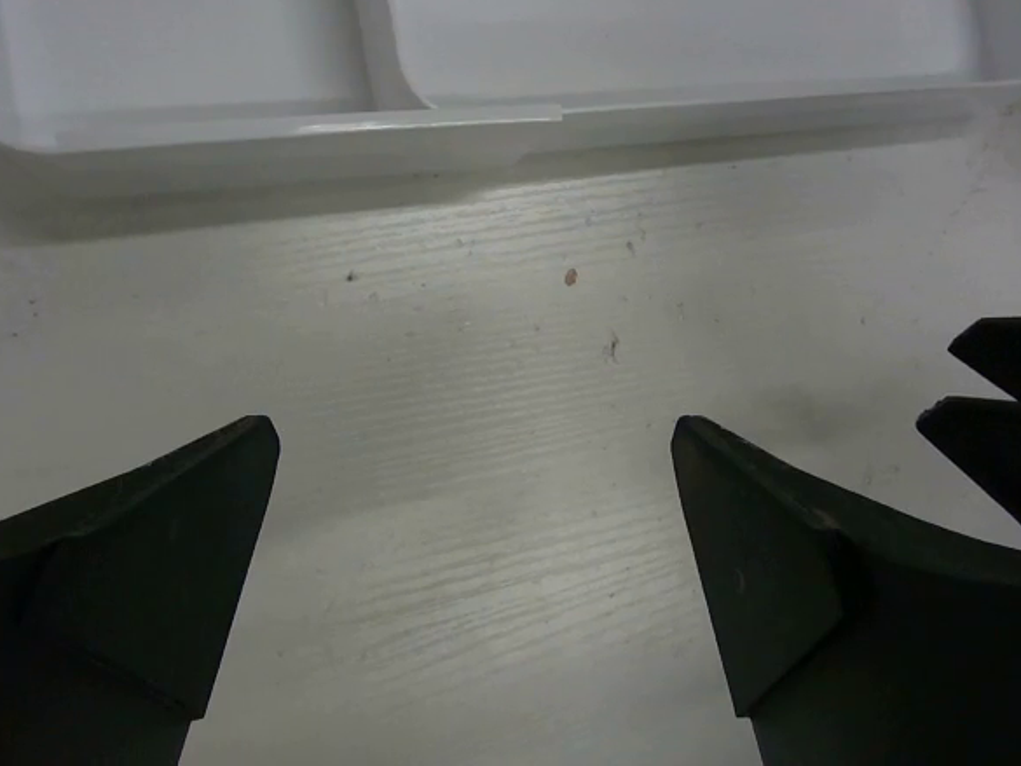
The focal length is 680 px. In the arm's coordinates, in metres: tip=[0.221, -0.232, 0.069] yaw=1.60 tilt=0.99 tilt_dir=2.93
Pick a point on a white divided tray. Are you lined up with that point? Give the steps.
White divided tray: at (147, 58)
Spot straight below the gripper: (410, 424)
Gap right in the picture ≈ -0.074 m
Gap up in the picture ≈ 0.099 m
Picture right, in the arm's axes = (cos(yaw), sin(yaw)) = (cos(1.60), sin(1.60)) = (-0.029, 1.000)
Picture up, in the arm's axes = (-sin(yaw), cos(yaw)) = (-1.000, -0.029)
Move = gap right × picture right + gap up × picture up = -0.074 × (-0.029, 1.000) + 0.099 × (-1.000, -0.029) = (-0.097, -0.077) m
Target = tip + move = (0.221, -0.232) + (-0.097, -0.077) = (0.124, -0.309) m
Length of the move = √((-0.097)² + (-0.077)²) = 0.124 m
Lined up (within 0.02 m)? 0.124 ≥ 0.02, so no
